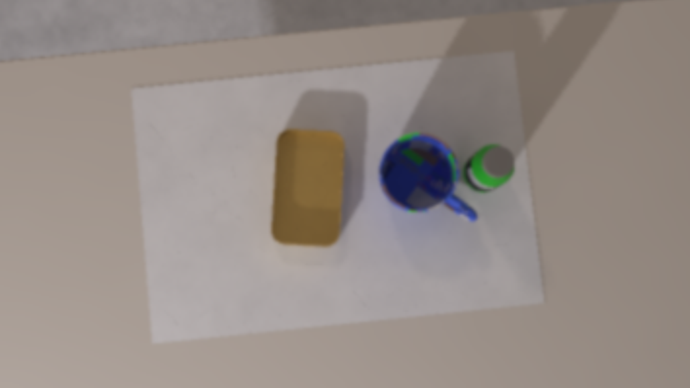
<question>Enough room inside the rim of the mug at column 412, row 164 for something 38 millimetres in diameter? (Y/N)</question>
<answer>Y</answer>
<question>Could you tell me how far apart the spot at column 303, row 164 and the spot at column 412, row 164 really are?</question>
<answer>117 millimetres</answer>
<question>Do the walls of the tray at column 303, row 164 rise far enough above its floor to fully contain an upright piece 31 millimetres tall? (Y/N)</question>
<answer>N</answer>
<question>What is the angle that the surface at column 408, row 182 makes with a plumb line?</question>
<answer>90 degrees</answer>
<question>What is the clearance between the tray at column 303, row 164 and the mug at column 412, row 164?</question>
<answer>39 millimetres</answer>
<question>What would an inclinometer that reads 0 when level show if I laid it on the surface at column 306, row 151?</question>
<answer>0 degrees</answer>
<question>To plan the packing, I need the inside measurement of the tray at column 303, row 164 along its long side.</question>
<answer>119 millimetres</answer>
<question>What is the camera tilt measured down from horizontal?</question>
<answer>85 degrees</answer>
